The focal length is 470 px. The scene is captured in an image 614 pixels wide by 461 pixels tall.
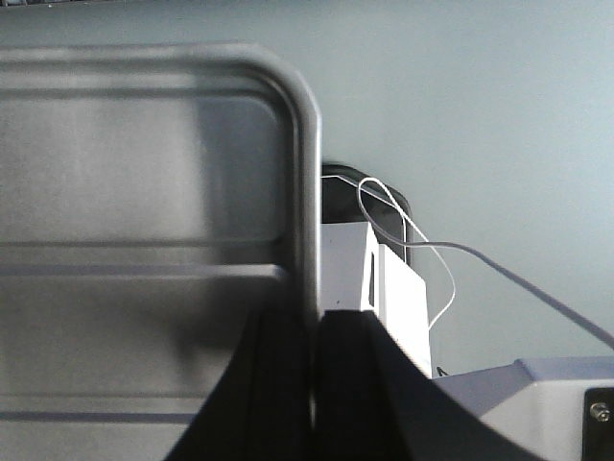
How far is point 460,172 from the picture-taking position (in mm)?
964

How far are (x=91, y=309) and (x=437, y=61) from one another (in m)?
0.893

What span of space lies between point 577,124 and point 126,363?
3.295 feet

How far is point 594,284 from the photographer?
3.467 ft

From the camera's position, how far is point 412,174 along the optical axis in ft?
3.236

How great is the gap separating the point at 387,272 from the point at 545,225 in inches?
18.11

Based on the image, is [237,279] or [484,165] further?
[484,165]

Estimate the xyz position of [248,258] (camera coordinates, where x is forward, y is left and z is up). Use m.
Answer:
(0.123, 0.015, -0.012)

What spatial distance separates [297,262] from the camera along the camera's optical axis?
0.123 m

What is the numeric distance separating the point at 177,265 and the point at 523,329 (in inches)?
46.26

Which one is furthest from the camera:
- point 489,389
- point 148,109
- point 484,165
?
point 484,165

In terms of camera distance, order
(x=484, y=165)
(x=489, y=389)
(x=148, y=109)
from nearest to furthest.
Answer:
(x=148, y=109) < (x=489, y=389) < (x=484, y=165)

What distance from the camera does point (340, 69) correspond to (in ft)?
3.045

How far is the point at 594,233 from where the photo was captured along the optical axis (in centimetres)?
101.1

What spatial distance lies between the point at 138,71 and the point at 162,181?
1.15 inches

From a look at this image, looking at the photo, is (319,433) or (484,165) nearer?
(319,433)

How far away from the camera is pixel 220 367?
139 millimetres

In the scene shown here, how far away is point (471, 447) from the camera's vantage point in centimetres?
6.4

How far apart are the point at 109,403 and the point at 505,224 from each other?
3.195 ft

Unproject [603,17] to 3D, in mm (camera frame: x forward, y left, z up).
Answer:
(858, -541, 357)

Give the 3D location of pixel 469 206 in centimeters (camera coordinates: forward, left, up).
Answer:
(98.6, -34.1, 1.5)

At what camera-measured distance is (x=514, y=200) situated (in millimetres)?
972

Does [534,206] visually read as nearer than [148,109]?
No
